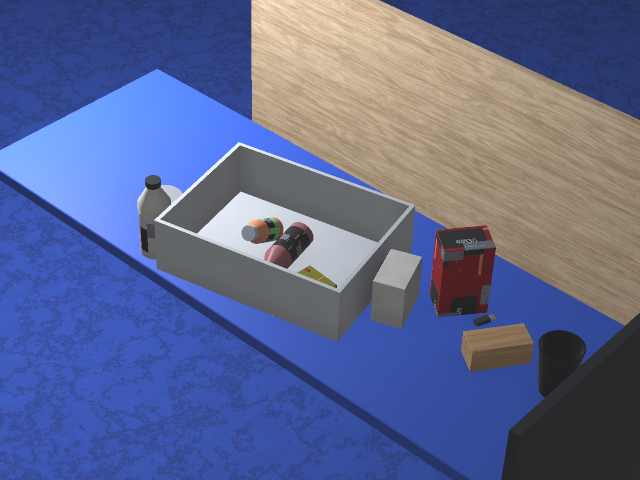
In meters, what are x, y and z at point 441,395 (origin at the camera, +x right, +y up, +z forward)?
(0.214, -0.274, 2.498)

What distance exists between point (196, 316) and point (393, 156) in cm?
66.8

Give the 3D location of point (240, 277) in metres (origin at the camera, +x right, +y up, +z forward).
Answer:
(-0.148, -0.070, 2.634)

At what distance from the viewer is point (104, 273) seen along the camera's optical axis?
3.729m

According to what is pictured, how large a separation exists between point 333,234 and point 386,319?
0.279m

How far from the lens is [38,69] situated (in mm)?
4491

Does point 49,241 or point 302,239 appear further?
point 49,241

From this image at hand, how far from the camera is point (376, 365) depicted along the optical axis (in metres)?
2.552

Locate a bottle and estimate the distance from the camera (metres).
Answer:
[290,245], 2.728 metres

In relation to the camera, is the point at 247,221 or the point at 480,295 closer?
the point at 480,295

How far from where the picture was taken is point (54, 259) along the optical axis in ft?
12.362

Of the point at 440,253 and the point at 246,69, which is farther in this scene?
the point at 246,69

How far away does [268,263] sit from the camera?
8.463 feet

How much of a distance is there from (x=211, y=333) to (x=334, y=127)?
60.2 centimetres

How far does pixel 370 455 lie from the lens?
10.680 ft

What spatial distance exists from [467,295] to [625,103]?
1.991m

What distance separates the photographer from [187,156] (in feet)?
9.960

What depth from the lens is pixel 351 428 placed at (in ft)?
10.891
